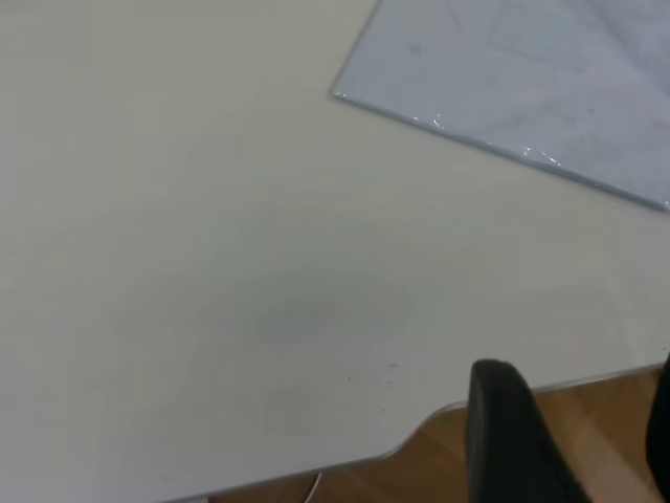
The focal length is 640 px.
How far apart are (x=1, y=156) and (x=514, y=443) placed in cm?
56.2

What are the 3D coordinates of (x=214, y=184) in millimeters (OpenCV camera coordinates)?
(-108, -63, 540)

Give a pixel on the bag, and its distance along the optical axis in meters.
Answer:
(523, 73), 0.595 meters

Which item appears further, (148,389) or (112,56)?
(112,56)

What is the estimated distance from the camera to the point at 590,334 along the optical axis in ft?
1.618

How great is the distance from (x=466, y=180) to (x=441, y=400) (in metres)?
0.191

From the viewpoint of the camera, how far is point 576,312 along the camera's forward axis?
50.0 cm

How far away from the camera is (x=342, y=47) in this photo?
23.83 inches

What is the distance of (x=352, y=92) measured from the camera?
22.94 inches

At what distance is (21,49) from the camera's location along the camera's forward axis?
596mm

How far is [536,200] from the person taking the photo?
0.541 meters

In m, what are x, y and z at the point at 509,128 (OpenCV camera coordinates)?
(0.148, -0.116, 0.569)

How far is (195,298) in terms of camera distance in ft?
1.631

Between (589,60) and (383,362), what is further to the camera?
(589,60)

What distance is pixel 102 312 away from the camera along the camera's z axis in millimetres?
490

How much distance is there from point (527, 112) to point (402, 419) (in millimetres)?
298

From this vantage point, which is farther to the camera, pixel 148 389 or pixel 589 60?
pixel 589 60

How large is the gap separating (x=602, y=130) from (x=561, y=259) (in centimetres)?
13.5
